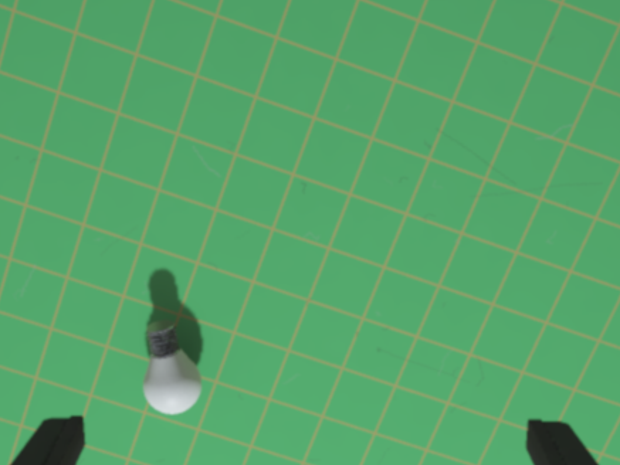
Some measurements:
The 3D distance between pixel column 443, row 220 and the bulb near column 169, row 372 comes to 127 mm.
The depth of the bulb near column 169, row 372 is 349 mm.
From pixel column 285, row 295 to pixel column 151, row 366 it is 62 mm.
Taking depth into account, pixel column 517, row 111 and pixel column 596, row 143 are 35 mm apart.
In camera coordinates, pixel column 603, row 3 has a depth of 328 mm.
